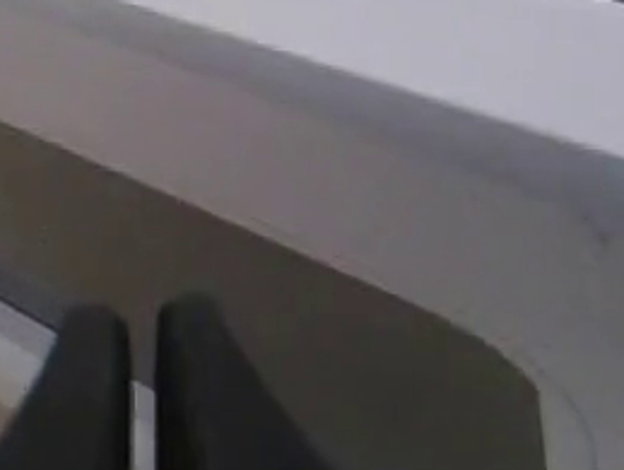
Verify: the point at (37, 410) has smaller depth from the camera than the point at (266, 63). (yes/no)
yes

Distance of the point at (439, 203) from the lens? [cm] Use a full sentence.
Seen from the camera, the point at (439, 203) lies at a depth of 18.2 cm.

What's the camera depth reading for the point at (617, 401)? [cm] Use a full sentence.
The camera is separated from the point at (617, 401) by 19.2 cm.

Measure how far the point at (167, 13) and the point at (617, 401) are from each other. [cm] Use a full sentence.
The distance of the point at (167, 13) from the point at (617, 401) is about 9.0 cm.

depth of the point at (432, 227)
[cm] Use a full sentence.
Looking through the camera, the point at (432, 227) is about 18.8 cm away.

The point at (266, 63) to the point at (432, 227), how far? [cm] Use a full sentence.
The actual distance between the point at (266, 63) and the point at (432, 227) is close to 3.6 cm.

Judging from the image, how far is the point at (198, 1) from the point at (37, 410)? [cm] Use a full sentence.
The point at (37, 410) lies at a distance from the point at (198, 1) of about 10.7 cm.

